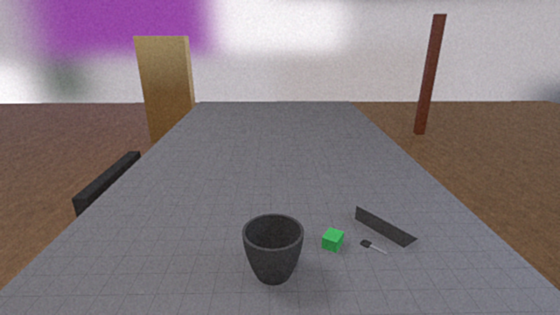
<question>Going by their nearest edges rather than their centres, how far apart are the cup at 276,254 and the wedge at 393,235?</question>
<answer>around 7.3 inches</answer>
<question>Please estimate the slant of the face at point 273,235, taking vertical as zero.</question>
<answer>around 12 degrees</answer>
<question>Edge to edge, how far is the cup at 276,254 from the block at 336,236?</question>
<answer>around 2.6 inches</answer>
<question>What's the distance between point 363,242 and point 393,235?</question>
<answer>around 2.3 inches</answer>
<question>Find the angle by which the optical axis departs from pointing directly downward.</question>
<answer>around 68 degrees</answer>
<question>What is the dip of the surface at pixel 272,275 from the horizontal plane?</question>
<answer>around 74 degrees</answer>
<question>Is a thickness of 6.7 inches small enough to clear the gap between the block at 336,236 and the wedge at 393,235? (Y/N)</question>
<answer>N</answer>
